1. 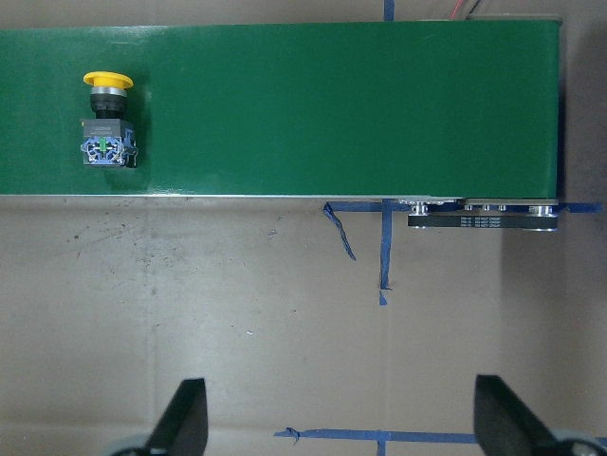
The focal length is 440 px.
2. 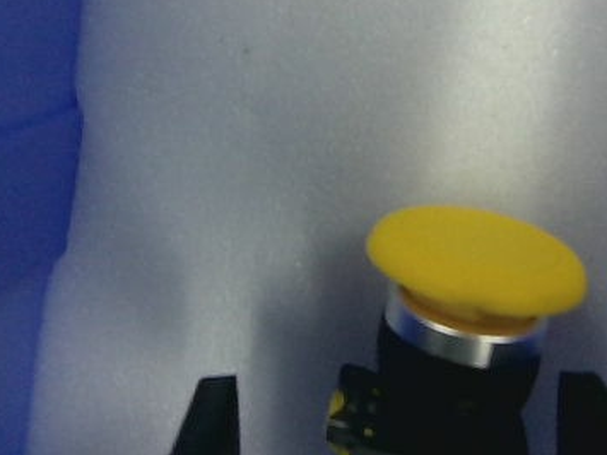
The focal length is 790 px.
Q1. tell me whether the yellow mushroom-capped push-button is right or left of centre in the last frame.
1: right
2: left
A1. 1

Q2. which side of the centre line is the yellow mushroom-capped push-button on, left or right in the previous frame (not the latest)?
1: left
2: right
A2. 1

